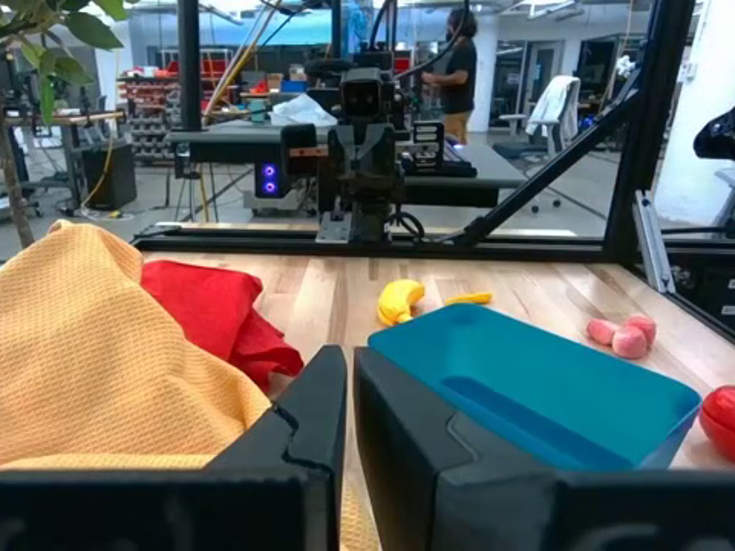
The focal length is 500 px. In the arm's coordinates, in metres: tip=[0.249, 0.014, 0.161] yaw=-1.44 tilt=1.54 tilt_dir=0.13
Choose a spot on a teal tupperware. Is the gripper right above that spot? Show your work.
Teal tupperware: at (593, 412)
Where the gripper would land: below the picture
Gap right in the picture ≈ 0.192 m
Gap up in the picture ≈ 0.191 m
Picture right, in the arm's axes = (cos(yaw), sin(yaw)) = (cos(-1.44), sin(-1.44)) = (0.130, -0.991)
Picture up, in the arm's axes = (-sin(yaw), cos(yaw)) = (0.991, 0.130)
Move = gap right × picture right + gap up × picture up = 0.192 × (0.130, -0.991) + 0.191 × (0.991, 0.130) = (0.214, -0.165) m
Goal = tip + move = (0.249, 0.014) + (0.214, -0.165) = (0.463, -0.151) m
Length of the move = √(0.214² + (-0.165)²) = 0.270 m
Lined up (within 0.02 m)? 0.270 ≥ 0.02, so no
